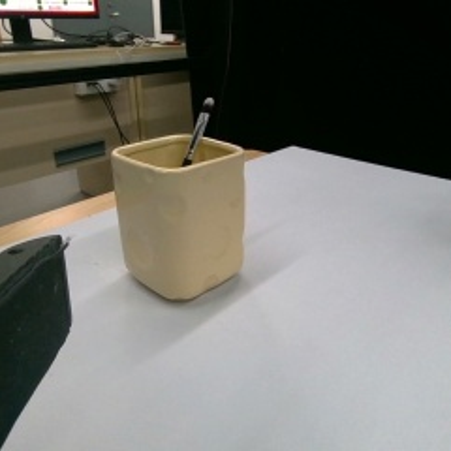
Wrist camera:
Input: The cup: how long? Give it in millimetres. No need to be exact.
Output: 138 mm
Input: What distance separates the pen at (x=200, y=132) from the cup at (x=181, y=215)? Give it in millimetres. No need to be exact.
Output: 94 mm
Input: Of the pen and the cup, which one is farther from the camera?
Output: the pen
